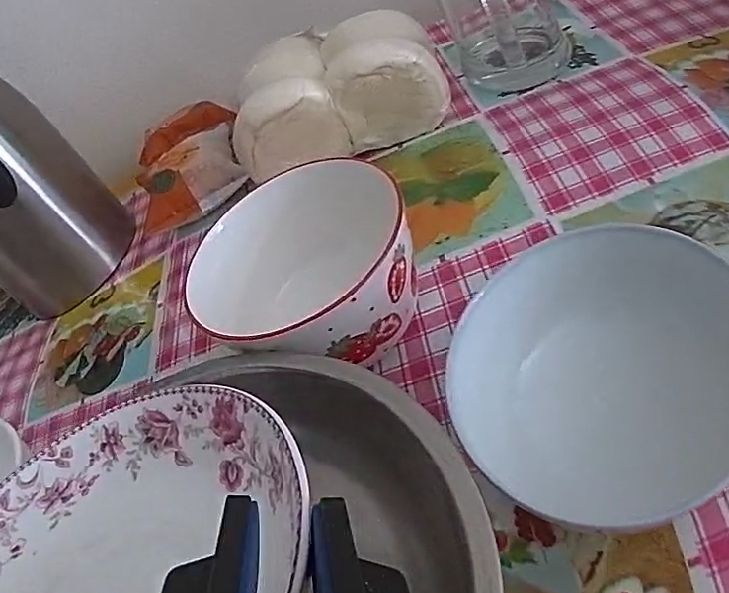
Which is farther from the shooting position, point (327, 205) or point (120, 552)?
point (327, 205)

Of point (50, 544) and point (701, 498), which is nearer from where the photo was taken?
point (701, 498)

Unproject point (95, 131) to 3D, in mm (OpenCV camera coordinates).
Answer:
(-275, -179, 575)

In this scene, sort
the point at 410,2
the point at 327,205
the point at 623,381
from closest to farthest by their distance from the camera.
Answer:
the point at 623,381, the point at 327,205, the point at 410,2

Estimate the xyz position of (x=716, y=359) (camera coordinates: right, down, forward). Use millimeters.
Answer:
(126, 19, 189)

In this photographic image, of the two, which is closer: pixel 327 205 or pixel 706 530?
pixel 706 530

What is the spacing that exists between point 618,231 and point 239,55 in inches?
17.84

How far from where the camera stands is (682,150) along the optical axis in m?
0.301

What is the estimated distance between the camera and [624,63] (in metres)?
0.377

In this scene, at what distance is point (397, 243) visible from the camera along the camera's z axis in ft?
0.834

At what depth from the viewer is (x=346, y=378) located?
0.715ft

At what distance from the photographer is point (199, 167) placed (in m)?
0.432

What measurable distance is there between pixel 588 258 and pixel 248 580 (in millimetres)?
183

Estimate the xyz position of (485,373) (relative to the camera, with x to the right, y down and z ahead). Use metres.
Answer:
(0.044, 0.027, 0.214)

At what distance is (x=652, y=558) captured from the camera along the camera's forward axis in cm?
18.4

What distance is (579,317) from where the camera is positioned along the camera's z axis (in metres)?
0.227

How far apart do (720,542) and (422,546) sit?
11.1 centimetres

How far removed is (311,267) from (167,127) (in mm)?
251

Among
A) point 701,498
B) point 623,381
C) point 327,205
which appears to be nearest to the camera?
point 701,498

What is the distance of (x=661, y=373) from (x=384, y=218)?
0.146 metres

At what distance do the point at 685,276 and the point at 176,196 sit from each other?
0.349 m

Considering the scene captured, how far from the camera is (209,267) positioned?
305mm

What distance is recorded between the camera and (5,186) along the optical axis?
1.141 ft
